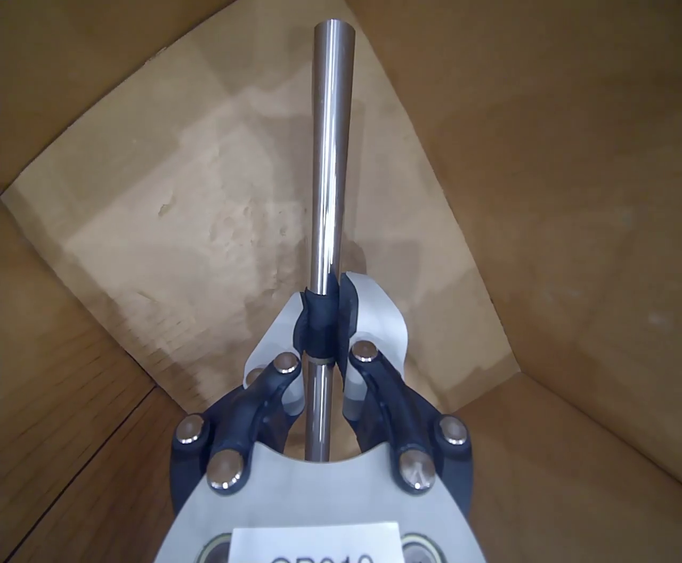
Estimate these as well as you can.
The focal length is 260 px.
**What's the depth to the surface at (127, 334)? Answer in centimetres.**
15.5

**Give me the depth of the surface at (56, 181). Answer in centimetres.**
12.9

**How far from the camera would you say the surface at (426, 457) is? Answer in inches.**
2.4

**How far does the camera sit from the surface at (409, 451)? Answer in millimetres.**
62

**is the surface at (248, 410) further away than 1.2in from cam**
Yes

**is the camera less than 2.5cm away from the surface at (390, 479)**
No

